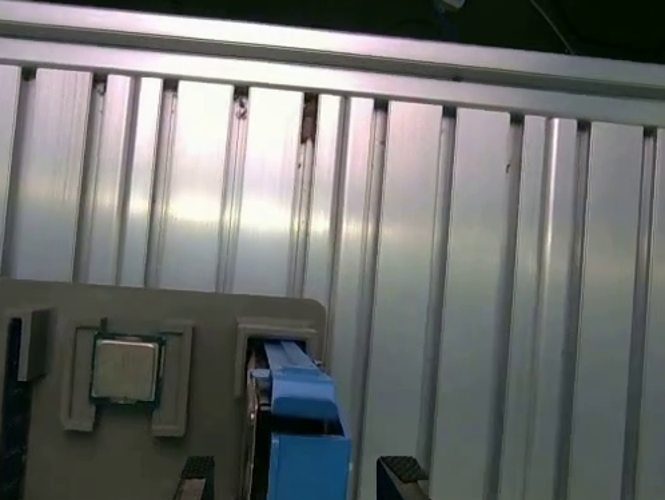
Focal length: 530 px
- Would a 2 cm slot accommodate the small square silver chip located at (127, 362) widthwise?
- no
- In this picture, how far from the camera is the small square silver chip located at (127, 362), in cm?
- 27.2 cm.
